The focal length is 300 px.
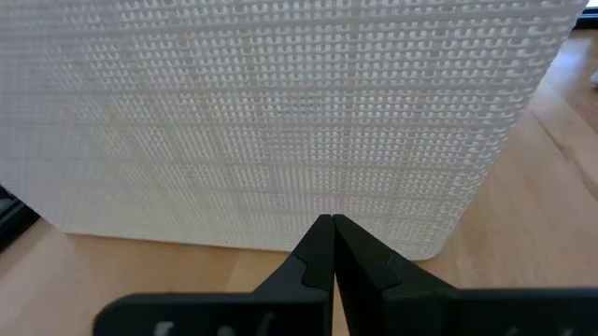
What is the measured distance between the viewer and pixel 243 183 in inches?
7.16

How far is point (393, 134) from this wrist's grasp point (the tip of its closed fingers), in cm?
5.9

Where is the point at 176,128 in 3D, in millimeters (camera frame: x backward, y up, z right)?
(-156, 22, -65)

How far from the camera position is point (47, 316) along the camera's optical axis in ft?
0.694

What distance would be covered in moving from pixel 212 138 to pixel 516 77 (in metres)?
0.138

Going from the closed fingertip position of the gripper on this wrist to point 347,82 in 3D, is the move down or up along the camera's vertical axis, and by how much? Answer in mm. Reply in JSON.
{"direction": "up", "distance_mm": 56}

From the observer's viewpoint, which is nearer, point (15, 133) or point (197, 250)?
point (15, 133)

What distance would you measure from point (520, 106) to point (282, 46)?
10.2 centimetres

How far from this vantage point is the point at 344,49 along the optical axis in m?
0.116

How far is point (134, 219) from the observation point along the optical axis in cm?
23.0

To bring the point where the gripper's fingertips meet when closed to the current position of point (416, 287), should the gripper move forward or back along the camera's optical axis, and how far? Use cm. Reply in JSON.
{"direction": "back", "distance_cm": 5.1}

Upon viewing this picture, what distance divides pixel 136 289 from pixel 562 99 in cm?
50.7

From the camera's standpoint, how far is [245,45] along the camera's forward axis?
12.0cm

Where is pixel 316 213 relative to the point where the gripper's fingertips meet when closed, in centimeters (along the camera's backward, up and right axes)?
(-8.4, -0.8, -0.1)

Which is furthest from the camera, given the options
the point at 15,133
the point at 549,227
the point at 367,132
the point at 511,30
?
the point at 549,227

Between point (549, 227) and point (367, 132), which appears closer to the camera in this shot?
point (367, 132)

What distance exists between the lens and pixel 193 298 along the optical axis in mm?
36

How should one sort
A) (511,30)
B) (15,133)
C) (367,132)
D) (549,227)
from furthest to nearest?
(549,227)
(15,133)
(367,132)
(511,30)

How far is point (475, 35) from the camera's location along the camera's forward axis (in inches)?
4.21

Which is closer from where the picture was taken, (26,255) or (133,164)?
(133,164)

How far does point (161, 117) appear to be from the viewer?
0.498 ft

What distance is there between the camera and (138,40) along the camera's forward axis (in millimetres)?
124

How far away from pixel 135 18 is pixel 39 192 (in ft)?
0.582

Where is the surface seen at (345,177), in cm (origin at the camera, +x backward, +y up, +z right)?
(-16.7, -0.4, 2.4)

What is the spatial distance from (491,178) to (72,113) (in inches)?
12.81

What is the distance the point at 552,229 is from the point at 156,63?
297mm

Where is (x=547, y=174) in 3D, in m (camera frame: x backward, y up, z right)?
(-0.280, -0.003, 0.230)
